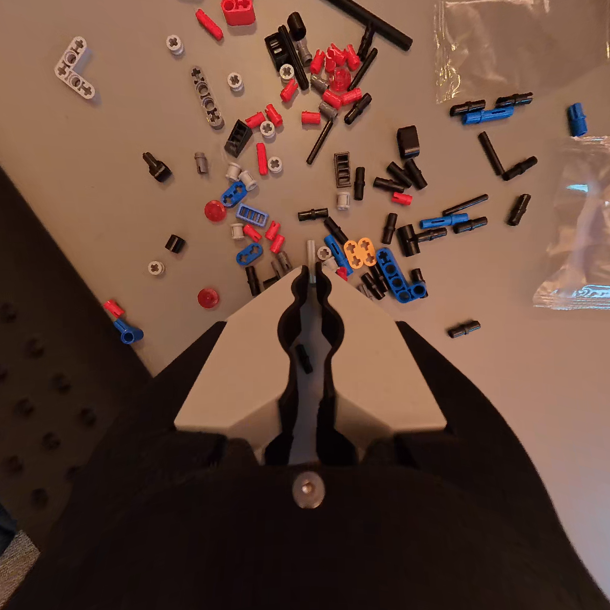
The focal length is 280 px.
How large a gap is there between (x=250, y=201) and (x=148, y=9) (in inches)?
4.37

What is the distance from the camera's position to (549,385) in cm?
15.4

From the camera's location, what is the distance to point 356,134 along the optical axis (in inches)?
5.73

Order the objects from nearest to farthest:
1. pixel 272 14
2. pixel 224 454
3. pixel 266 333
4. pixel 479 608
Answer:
1. pixel 479 608
2. pixel 224 454
3. pixel 266 333
4. pixel 272 14

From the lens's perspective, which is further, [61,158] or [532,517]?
[61,158]

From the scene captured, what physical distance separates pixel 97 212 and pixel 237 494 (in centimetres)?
17.0

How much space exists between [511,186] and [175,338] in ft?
0.66

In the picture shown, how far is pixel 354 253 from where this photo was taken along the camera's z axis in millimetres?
148

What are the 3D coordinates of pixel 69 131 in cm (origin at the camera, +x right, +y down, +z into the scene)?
(-12.7, -9.5, 15.2)

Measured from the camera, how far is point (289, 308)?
0.10m

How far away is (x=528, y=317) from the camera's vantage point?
151mm

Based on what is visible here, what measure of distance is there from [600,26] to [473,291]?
0.479ft

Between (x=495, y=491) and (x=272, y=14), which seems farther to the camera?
(x=272, y=14)

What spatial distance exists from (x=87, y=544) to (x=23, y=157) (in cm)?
19.8

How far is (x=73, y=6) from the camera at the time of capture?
14.4 cm

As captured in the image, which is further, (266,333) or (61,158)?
(61,158)

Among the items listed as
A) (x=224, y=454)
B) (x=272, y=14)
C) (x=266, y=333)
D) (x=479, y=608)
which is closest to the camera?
(x=479, y=608)

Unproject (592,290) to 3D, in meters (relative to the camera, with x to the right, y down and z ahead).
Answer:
(0.156, -0.009, 0.148)

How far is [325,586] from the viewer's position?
4.1 cm

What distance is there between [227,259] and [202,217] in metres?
0.03

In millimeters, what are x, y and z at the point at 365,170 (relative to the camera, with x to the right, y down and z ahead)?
(32, -73, 147)

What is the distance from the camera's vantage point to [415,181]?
0.14 m

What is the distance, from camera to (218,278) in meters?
0.16
